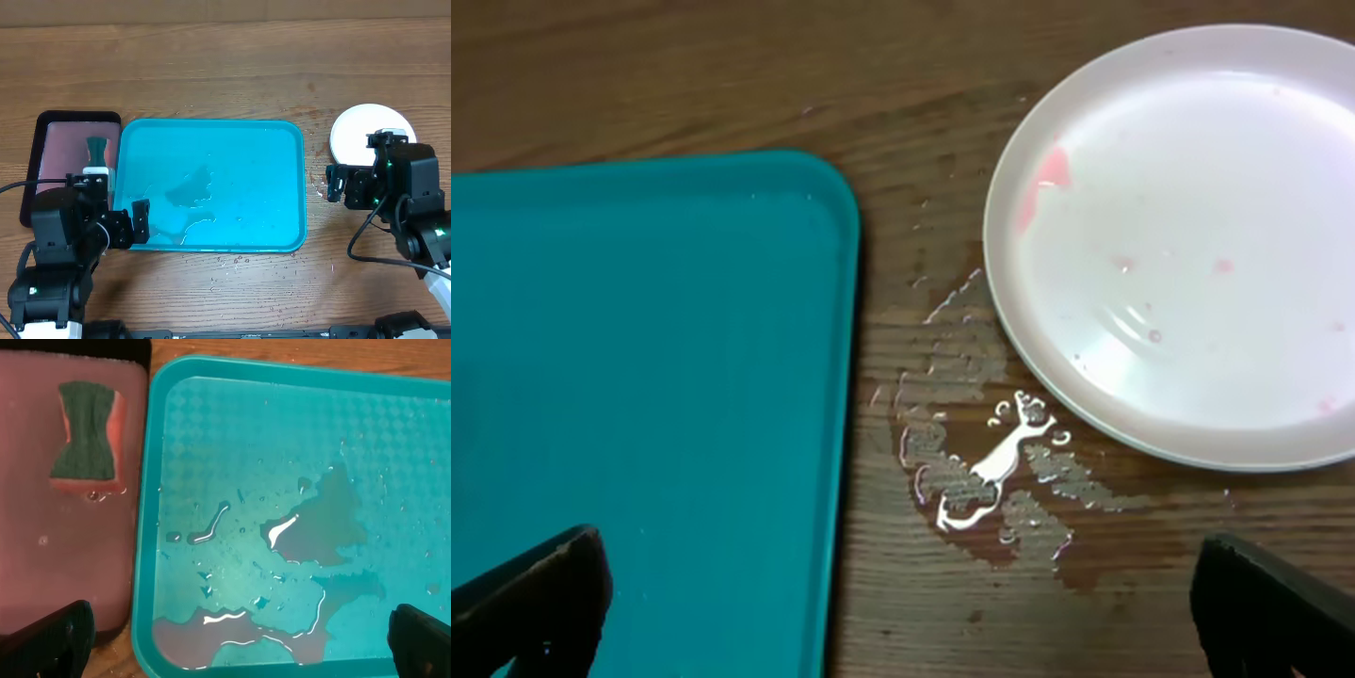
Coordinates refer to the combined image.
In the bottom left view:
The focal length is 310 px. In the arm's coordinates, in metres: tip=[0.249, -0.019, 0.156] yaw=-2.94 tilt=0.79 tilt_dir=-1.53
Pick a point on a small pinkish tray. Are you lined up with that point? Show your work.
Small pinkish tray: at (17, 555)
Where the gripper would land if lowered vertically: (208, 613)
Offset right in the picture ≈ -0.151 m
Offset up in the picture ≈ 0.040 m
Picture right, in the arm's axes = (cos(yaw), sin(yaw)) = (cos(-2.94), sin(-2.94)) = (-0.980, -0.200)
Picture up, in the arm's axes = (-sin(yaw), cos(yaw)) = (0.200, -0.980)
Move = offset right * picture right + offset up * picture up = -0.151 * (-0.980, -0.200) + 0.040 * (0.200, -0.980) = (0.156, -0.009) m
Target = tip + move = (0.249, -0.019) + (0.156, -0.009) = (0.405, -0.028) m
Length of the move = sqrt(0.156^2 + (-0.009)^2) = 0.156 m
Lined up (within 0.02 m)? 0.156 >= 0.02, so no
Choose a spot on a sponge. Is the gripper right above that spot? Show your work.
Sponge: at (83, 431)
Where the gripper would land if lowered vertically: (208, 613)
Offset right in the picture ≈ -0.110 m
Offset up in the picture ≈ 0.139 m
Picture right, in the arm's axes = (cos(yaw), sin(yaw)) = (cos(-2.94), sin(-2.94)) = (-0.980, -0.200)
Picture up, in the arm's axes = (-sin(yaw), cos(yaw)) = (0.200, -0.980)
Move = offset right * picture right + offset up * picture up = -0.110 * (-0.980, -0.200) + 0.139 * (0.200, -0.980) = (0.136, -0.114) m
Target = tip + move = (0.249, -0.019) + (0.136, -0.114) = (0.385, -0.133) m
Length of the move = sqrt(0.136^2 + (-0.114)^2) = 0.177 m
Lined up (within 0.02 m)? 0.177 >= 0.02, so no
